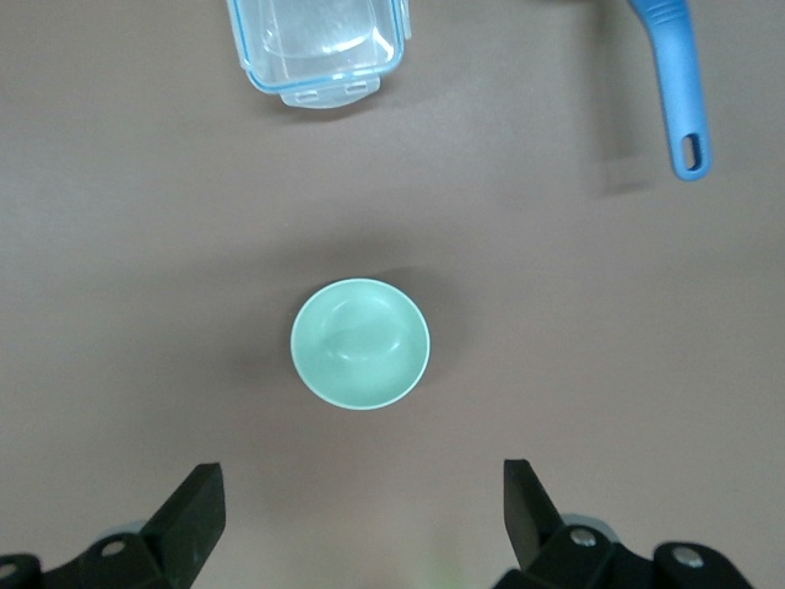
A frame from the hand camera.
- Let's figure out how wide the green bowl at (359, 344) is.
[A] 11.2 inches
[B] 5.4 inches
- [B]
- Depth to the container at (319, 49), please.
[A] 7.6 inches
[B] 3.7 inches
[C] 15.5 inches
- [C]
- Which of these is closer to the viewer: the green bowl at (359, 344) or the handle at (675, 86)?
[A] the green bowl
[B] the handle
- [B]
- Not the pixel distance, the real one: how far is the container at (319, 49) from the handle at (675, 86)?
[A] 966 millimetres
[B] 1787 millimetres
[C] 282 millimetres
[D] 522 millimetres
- [C]
